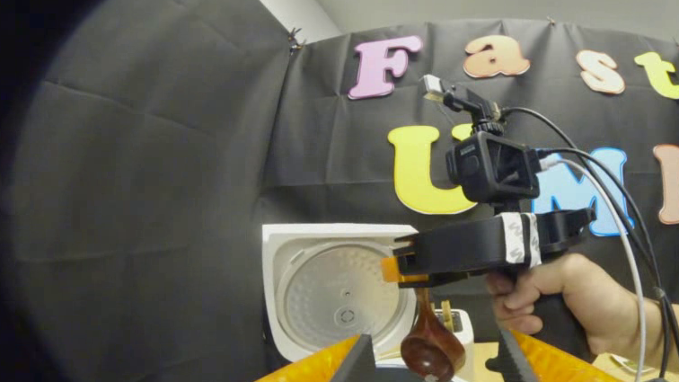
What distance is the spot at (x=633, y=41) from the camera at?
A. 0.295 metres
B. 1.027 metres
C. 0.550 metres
C.
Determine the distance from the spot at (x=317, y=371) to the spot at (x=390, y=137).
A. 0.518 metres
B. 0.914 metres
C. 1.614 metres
B.
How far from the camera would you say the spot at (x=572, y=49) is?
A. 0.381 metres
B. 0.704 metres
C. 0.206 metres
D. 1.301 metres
B.
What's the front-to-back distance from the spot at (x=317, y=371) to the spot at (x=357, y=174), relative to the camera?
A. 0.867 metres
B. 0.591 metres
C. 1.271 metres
A.
